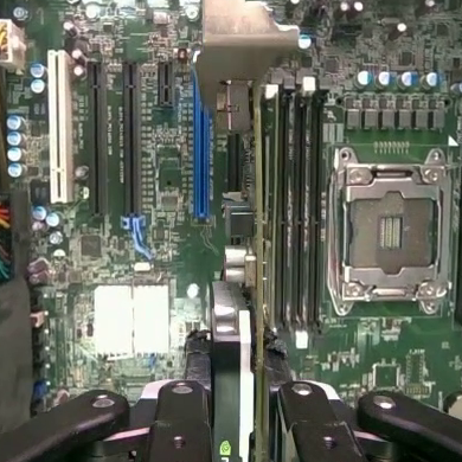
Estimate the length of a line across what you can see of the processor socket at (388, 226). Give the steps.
Real size ≈ 8.3 cm
Edges: (387, 299), (390, 163)
Size in pixels = sqrt((390 - 387)^2 + (299 - 163)^2) = 136 px
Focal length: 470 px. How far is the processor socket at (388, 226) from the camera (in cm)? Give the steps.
Depth = focal length * real size / size in pixels = 470 * 8.3 / 136 = 28.7 cm
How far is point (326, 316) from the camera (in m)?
0.290
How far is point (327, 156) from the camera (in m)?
0.282
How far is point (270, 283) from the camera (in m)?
0.285
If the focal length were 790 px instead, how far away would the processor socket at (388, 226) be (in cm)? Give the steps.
Depth = focal length * real size / size in pixels = 790 * 8.3 / 136 = 48.2 cm
